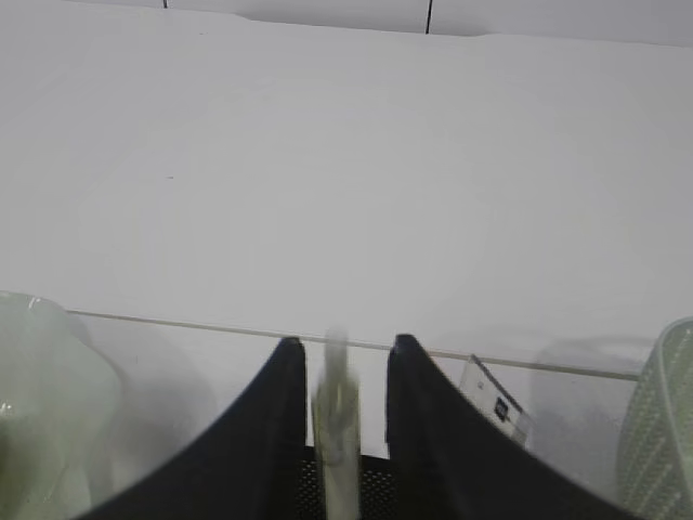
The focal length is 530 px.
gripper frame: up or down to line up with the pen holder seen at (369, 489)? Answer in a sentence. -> It's down.
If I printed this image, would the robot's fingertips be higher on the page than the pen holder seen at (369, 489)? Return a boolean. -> True.
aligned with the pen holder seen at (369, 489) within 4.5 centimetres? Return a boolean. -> false
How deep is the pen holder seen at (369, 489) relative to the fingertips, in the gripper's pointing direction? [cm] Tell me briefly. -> 3.2 centimetres forward.
